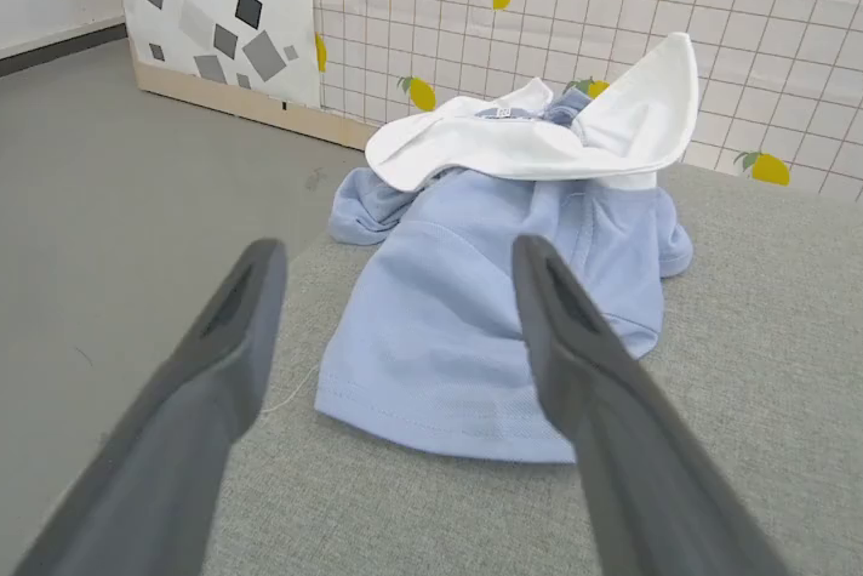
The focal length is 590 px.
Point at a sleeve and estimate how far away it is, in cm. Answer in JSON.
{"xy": [369, 203], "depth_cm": 41.6}
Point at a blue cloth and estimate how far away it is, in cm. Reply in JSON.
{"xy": [428, 378], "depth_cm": 27.2}
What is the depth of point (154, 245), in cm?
102.6
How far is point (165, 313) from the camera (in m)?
0.885
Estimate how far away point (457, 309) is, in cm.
29.0
